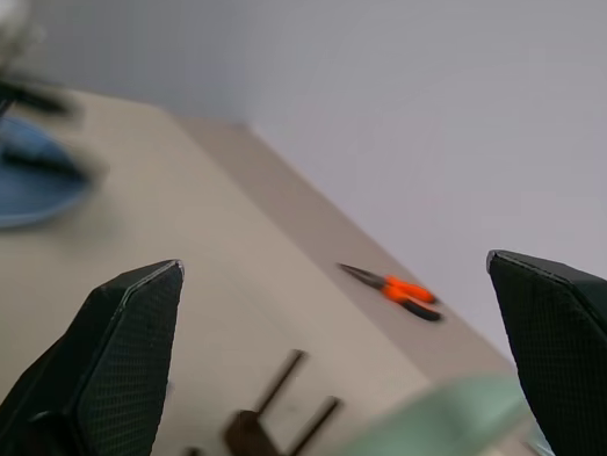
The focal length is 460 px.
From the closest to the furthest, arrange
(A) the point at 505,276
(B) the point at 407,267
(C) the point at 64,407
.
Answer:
(C) the point at 64,407
(A) the point at 505,276
(B) the point at 407,267

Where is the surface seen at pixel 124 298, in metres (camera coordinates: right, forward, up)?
(-0.028, 0.071, -0.011)

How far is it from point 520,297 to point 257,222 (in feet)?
1.74

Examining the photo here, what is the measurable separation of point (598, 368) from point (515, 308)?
2.6 centimetres

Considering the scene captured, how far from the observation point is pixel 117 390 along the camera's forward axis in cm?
6.6

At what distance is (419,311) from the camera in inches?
23.59

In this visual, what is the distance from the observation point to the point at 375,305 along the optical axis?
56.8 cm

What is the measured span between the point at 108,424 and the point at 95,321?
0.01 meters

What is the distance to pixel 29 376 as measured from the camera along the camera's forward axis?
0.06m

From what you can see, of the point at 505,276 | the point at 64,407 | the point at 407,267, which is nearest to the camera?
the point at 64,407

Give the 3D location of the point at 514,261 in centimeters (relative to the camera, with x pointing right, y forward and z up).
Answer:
(4.2, 9.2, -0.7)

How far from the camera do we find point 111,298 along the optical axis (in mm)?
71

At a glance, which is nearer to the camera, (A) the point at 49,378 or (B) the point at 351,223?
(A) the point at 49,378

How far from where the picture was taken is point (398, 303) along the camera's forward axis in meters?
0.60

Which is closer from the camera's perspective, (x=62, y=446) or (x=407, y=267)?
(x=62, y=446)

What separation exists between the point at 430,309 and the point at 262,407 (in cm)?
39.0

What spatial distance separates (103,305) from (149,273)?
0.051ft

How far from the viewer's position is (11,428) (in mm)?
53

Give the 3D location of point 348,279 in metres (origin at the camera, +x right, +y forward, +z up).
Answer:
(0.058, 0.595, -0.067)

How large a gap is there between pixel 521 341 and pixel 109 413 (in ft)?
0.24

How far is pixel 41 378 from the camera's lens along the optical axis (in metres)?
0.06

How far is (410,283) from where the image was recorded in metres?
0.67
